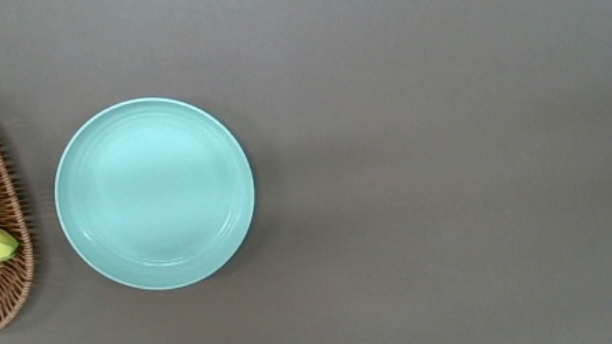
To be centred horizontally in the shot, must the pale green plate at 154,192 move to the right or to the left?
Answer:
Right
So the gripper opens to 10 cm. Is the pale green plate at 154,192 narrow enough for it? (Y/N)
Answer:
N
